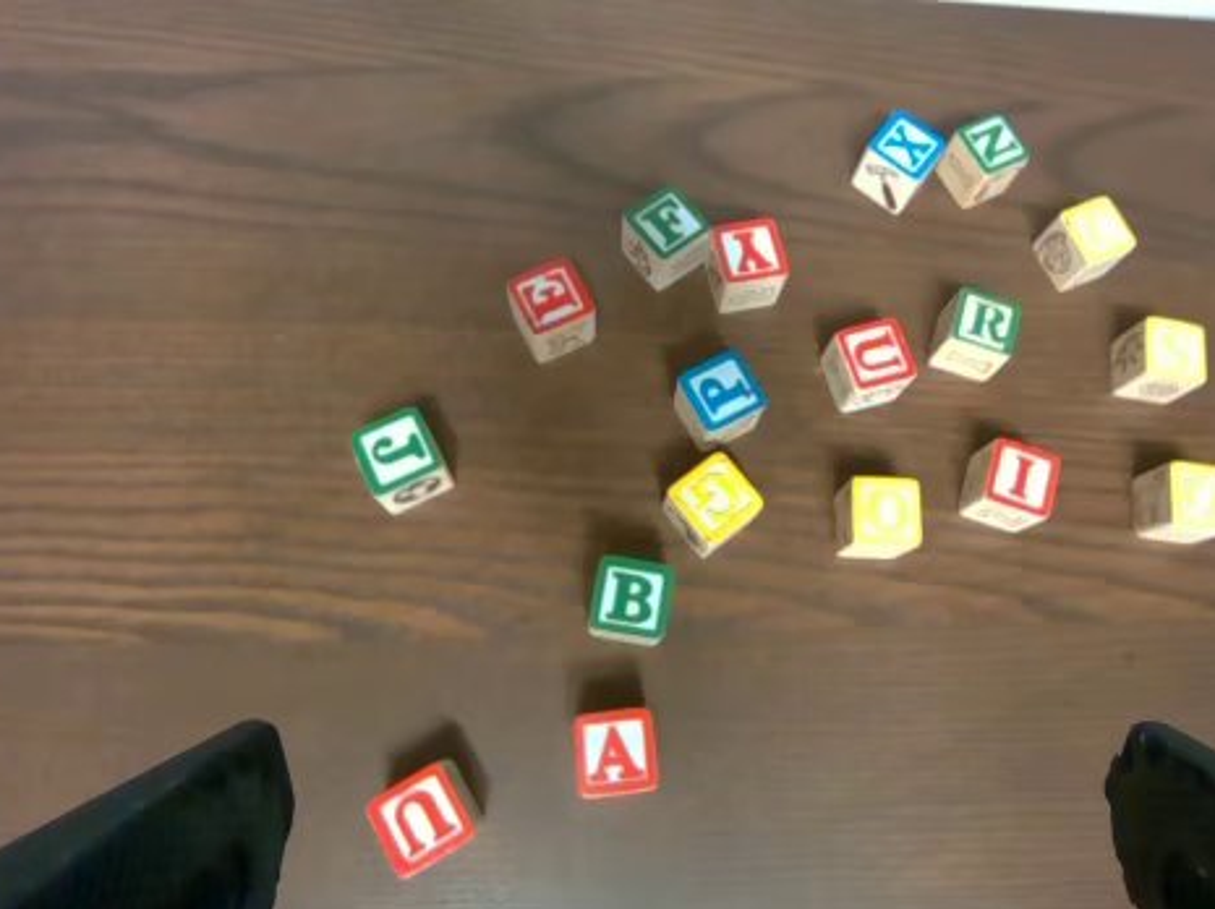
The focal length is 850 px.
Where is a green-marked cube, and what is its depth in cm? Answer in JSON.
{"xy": [631, 583], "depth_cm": 34.2}
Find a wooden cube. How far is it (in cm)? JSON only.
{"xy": [393, 445], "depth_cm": 34.7}
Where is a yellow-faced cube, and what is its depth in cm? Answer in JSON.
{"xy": [881, 531], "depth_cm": 36.0}
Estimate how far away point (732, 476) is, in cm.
35.9
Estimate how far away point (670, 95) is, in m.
0.445
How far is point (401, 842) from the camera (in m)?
0.307
